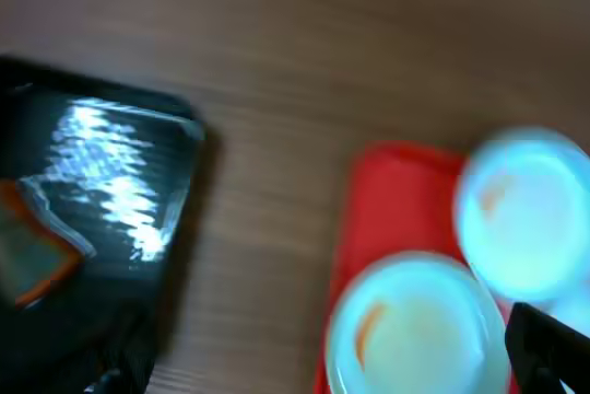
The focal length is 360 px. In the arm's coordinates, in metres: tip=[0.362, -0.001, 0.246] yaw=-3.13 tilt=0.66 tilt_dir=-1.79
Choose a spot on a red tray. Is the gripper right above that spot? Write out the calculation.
Red tray: at (374, 186)
Spot straight below the gripper: (283, 280)
Offset right in the picture ≈ 0.091 m
Offset up in the picture ≈ 0.097 m
Picture right, in the arm's axes = (cos(yaw), sin(yaw)) = (cos(-3.13), sin(-3.13)) = (-1.000, -0.012)
Picture up, in the arm's axes = (-sin(yaw), cos(yaw)) = (0.012, -1.000)
Move = offset right · picture right + offset up · picture up = 0.091 · (-1.000, -0.012) + 0.097 · (0.012, -1.000) = (-0.090, -0.098) m
New position = tip + move = (0.362, -0.001) + (-0.090, -0.098) = (0.272, -0.099) m
Length of the move = √((-0.090)² + (-0.098)²) = 0.133 m
Lined up (within 0.02 m)? 0.133 ≥ 0.02, so no
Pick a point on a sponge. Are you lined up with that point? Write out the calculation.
Sponge: at (19, 246)
Spot straight below the gripper: (283, 280)
Offset right in the picture ≈ -0.226 m
Offset up in the picture ≈ 0.026 m
Picture right, in the arm's axes = (cos(yaw), sin(yaw)) = (cos(-3.13), sin(-3.13)) = (-1.000, -0.012)
Picture up, in the arm's axes = (-sin(yaw), cos(yaw)) = (0.012, -1.000)
Move = offset right · picture right + offset up · picture up = -0.226 · (-1.000, -0.012) + 0.026 · (0.012, -1.000) = (0.226, -0.023) m
New position = tip + move = (0.362, -0.001) + (0.226, -0.023) = (0.588, -0.024) m
Length of the move = √(0.226² + (-0.023)²) = 0.227 m
Lined up (within 0.02 m)? 0.227 ≥ 0.02, so no
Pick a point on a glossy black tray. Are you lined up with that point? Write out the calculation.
Glossy black tray: at (102, 143)
Spot straight below the gripper: (283, 280)
Offset right in the picture ≈ -0.178 m
Offset up in the picture ≈ 0.124 m
Picture right, in the arm's axes = (cos(yaw), sin(yaw)) = (cos(-3.13), sin(-3.13)) = (-1.000, -0.012)
Picture up, in the arm's axes = (-sin(yaw), cos(yaw)) = (0.012, -1.000)
Move = offset right · picture right + offset up · picture up = -0.178 · (-1.000, -0.012) + 0.124 · (0.012, -1.000) = (0.179, -0.122) m
New position = tip + move = (0.362, -0.001) + (0.179, -0.122) = (0.541, -0.123) m
Length of the move = √(0.179² + (-0.122)²) = 0.217 m
Lined up (within 0.02 m)? 0.217 ≥ 0.02, so no
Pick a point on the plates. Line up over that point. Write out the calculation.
Plates: at (417, 329)
Spot straight below the gripper: (283, 280)
Offset right in the picture ≈ 0.136 m
Offset up in the picture ≈ -0.050 m
Picture right, in the arm's axes = (cos(yaw), sin(yaw)) = (cos(-3.13), sin(-3.13)) = (-1.000, -0.012)
Picture up, in the arm's axes = (-sin(yaw), cos(yaw)) = (0.012, -1.000)
Move = offset right · picture right + offset up · picture up = 0.136 · (-1.000, -0.012) + (-0.050) · (0.012, -1.000) = (-0.137, 0.048) m
New position = tip + move = (0.362, -0.001) + (-0.137, 0.048) = (0.225, 0.047) m
Length of the move = √((-0.137)² + 0.048²) = 0.145 m
Already lined up (within 0.02 m)? 0.145 ≥ 0.02, so no
